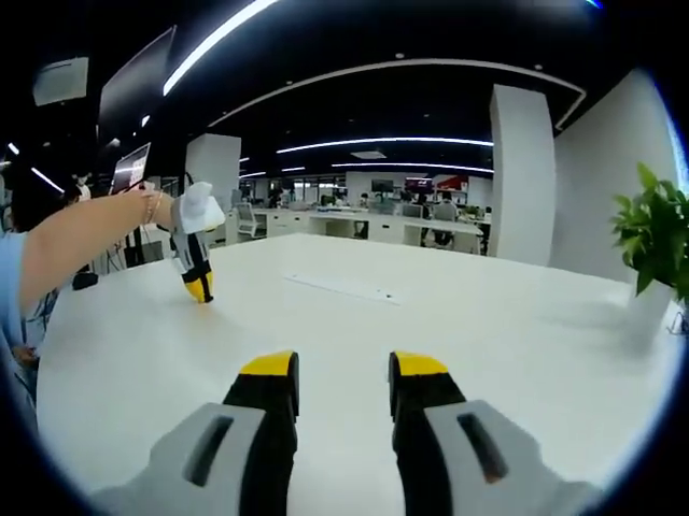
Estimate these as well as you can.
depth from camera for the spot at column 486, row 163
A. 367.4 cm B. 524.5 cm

A

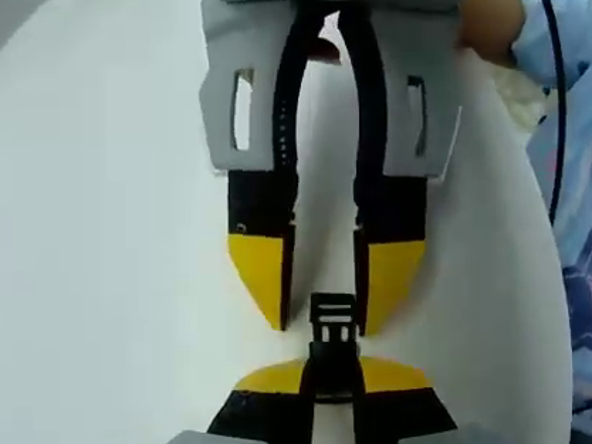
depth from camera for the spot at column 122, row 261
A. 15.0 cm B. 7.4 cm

A

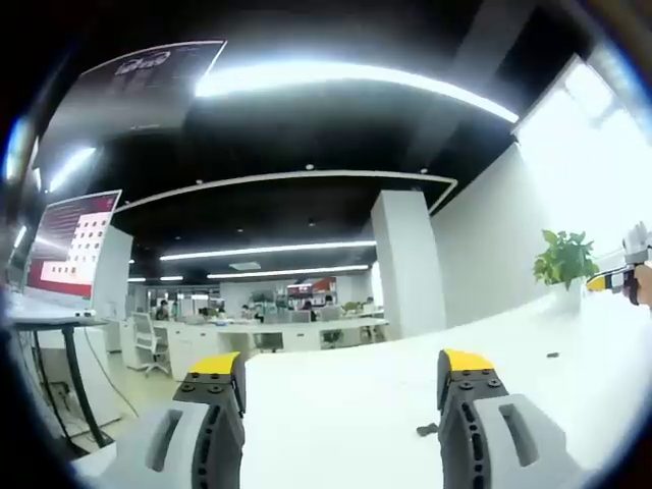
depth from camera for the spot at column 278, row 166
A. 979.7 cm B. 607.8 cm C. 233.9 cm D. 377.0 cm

C

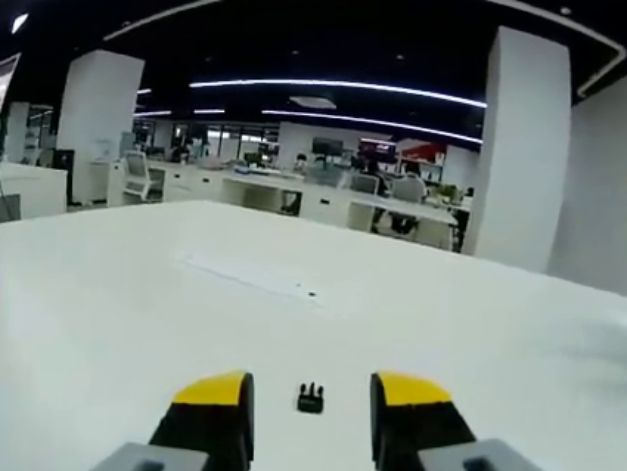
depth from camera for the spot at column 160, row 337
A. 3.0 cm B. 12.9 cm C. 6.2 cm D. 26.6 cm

D

